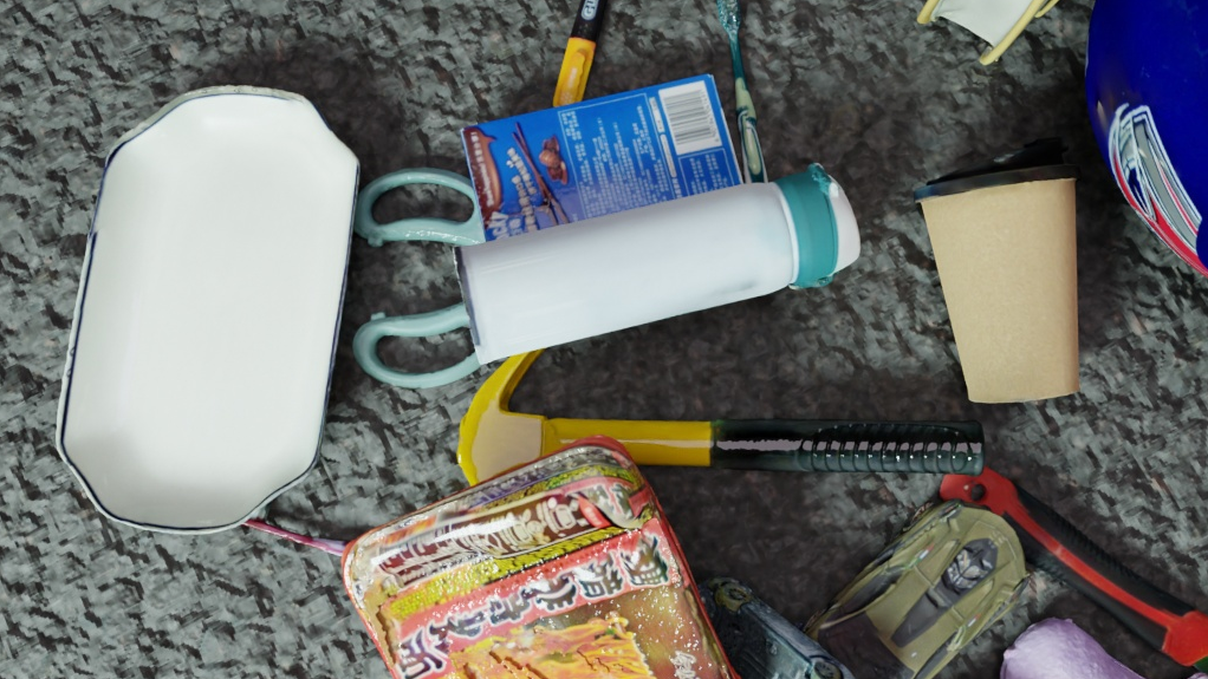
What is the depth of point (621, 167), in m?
0.64
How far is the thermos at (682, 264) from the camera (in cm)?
61.2
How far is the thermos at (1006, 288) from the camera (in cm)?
61.8
